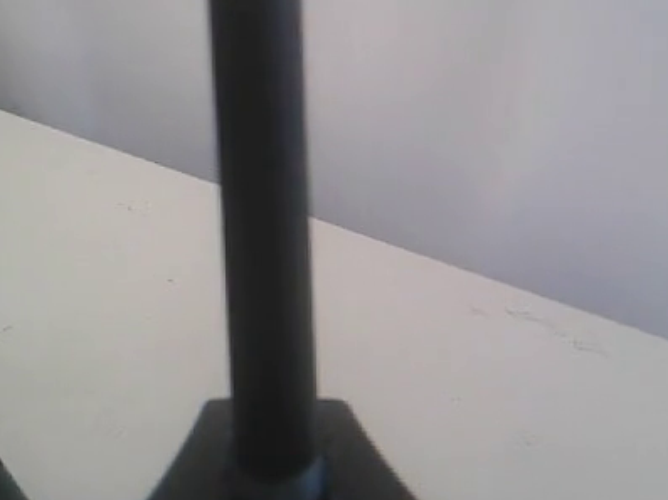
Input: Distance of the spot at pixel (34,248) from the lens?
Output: The camera is 687 mm from the spot at pixel (34,248).
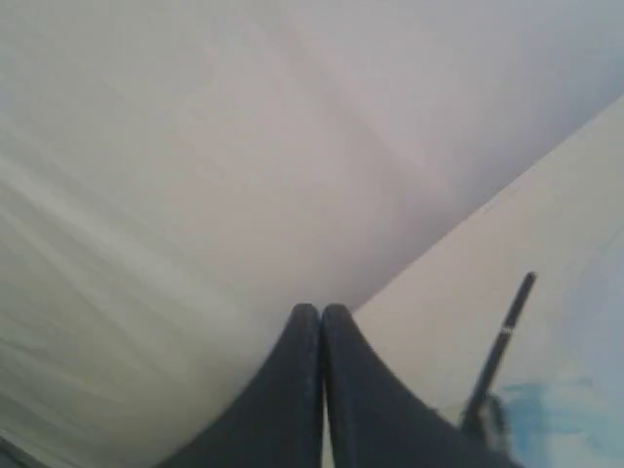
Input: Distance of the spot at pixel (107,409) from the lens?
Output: The camera is 1618 mm from the spot at pixel (107,409).
